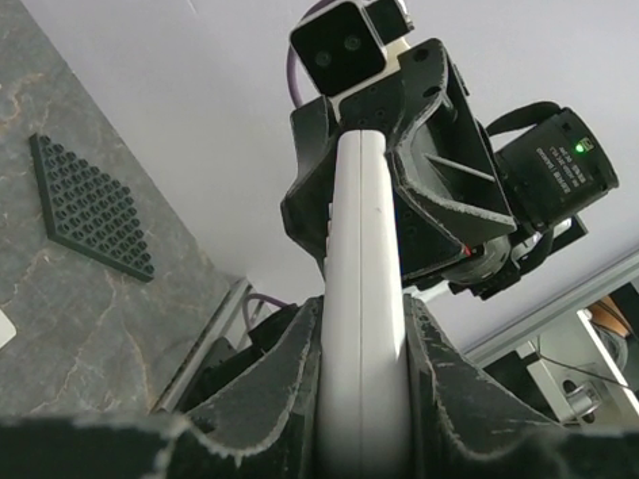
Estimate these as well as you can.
Q: Next: point (253, 102) or point (390, 202), which is closer to the camera? Use a full sentence.
A: Looking at point (253, 102) and point (390, 202), the camera sits closer to point (390, 202).
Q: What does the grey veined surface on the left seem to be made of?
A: Marble or a marble-look material.
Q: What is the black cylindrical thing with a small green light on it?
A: Seems to be part of a robot arm.
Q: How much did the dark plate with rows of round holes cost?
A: Can't tell from the photo.
Q: I want to know how far point (408, 467) is from the camera. (in cm) Tell me briefly.
A: Point (408, 467) sits 9.1 cm from the camera.
Q: Point (125, 402) — depth in cm? Tell me briefly.
A: The scene depth at point (125, 402) is 48.3 cm.
Q: Give me the range from the camera to the black studded plate seen at (92, 206). (in cm) Use a full sentence.
A: The camera sees the black studded plate seen at (92, 206) at a depth of 59.2 cm.
